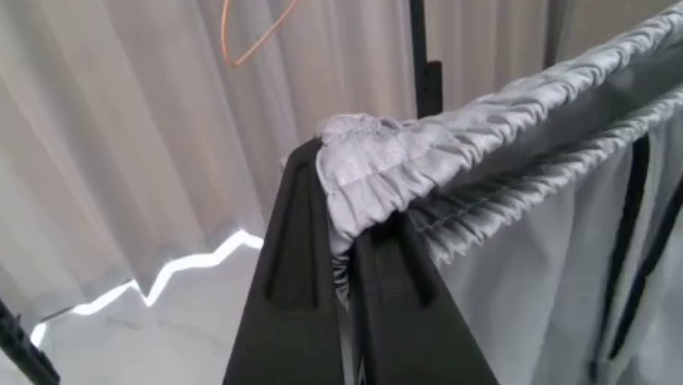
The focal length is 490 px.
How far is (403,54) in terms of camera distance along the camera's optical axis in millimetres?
1532

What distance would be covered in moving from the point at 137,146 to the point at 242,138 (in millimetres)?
292

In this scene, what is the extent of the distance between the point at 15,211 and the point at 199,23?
0.68 m

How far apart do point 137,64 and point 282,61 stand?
0.40 meters

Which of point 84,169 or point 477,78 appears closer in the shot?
point 84,169

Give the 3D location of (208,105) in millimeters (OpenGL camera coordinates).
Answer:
(-368, 240, -1295)

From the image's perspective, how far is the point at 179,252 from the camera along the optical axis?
1.50m

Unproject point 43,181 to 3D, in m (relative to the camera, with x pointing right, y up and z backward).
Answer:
(-0.769, 0.027, -1.172)

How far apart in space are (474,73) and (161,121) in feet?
3.65

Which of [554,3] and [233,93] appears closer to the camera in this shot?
[233,93]

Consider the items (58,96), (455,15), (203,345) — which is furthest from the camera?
(455,15)

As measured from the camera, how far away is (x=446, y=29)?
158.8 cm

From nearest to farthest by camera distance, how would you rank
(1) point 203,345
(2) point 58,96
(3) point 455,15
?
(2) point 58,96 < (1) point 203,345 < (3) point 455,15

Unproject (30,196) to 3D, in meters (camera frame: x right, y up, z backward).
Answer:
(-0.805, -0.011, -1.171)

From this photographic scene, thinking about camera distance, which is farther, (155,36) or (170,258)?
(170,258)

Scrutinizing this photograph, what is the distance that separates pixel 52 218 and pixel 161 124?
388 millimetres

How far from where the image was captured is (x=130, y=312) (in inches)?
55.00

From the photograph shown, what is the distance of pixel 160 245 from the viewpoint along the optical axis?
1454 mm

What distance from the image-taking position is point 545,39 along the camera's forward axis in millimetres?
1768

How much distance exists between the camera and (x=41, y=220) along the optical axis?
1.21m

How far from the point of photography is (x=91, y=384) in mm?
1229

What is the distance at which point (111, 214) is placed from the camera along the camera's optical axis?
1.29 meters

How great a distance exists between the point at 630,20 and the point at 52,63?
5.049 feet
